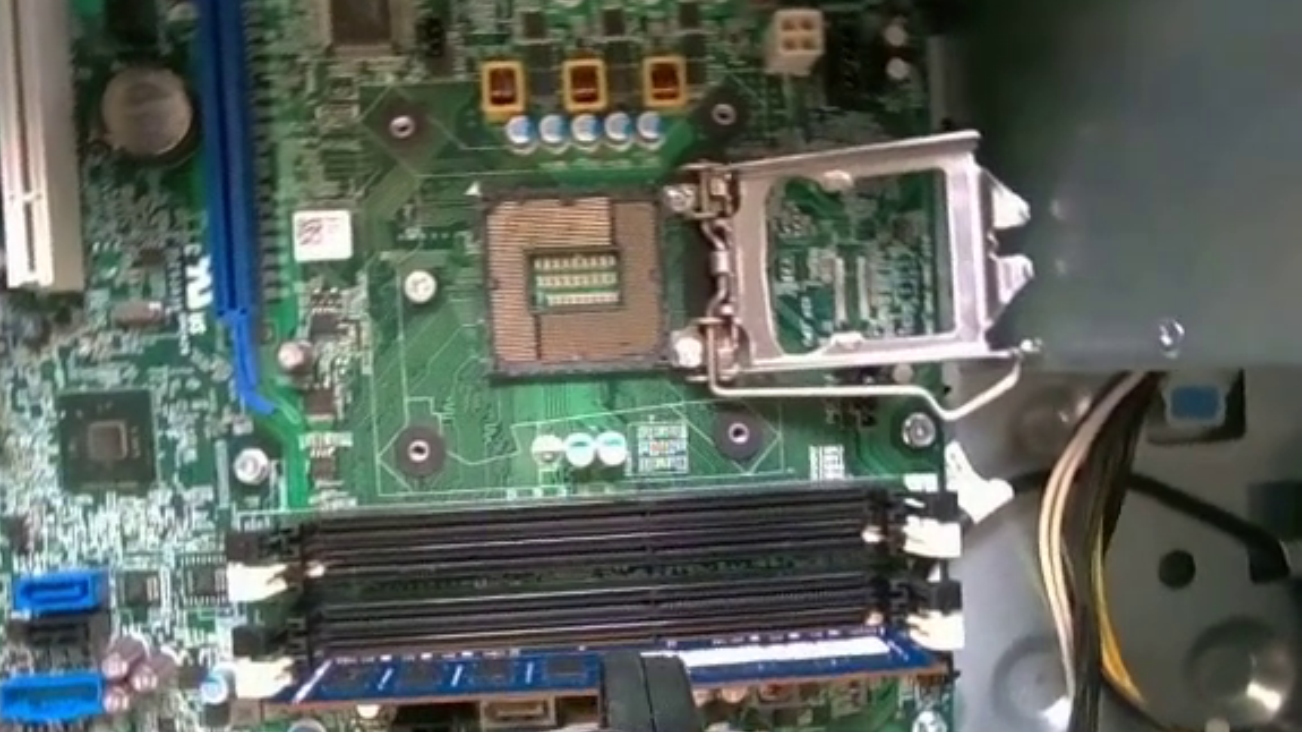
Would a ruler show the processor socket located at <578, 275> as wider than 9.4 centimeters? No
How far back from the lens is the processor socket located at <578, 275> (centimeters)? Around 20.9 centimeters
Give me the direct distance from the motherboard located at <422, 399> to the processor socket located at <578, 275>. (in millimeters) Around 47 millimeters
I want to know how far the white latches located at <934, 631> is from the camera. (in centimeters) Around 19.7 centimeters
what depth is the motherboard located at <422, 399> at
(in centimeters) Around 21.0 centimeters
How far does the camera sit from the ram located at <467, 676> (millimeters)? Around 194 millimeters
